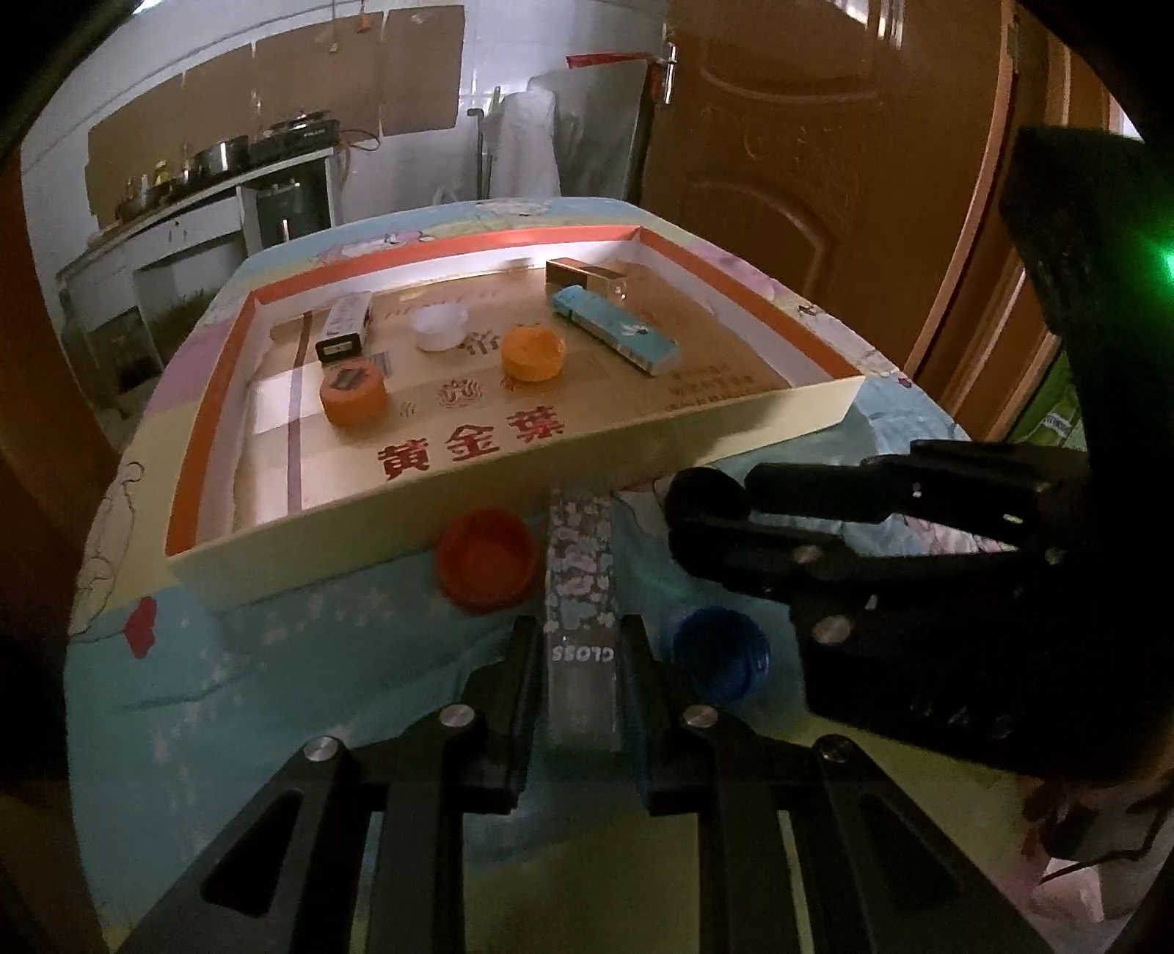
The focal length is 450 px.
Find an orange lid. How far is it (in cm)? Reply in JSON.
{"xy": [486, 558], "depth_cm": 13.4}
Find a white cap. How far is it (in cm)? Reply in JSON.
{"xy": [438, 326], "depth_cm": 20.7}
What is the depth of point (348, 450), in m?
0.167
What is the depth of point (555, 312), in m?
0.249
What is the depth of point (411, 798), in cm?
5.5
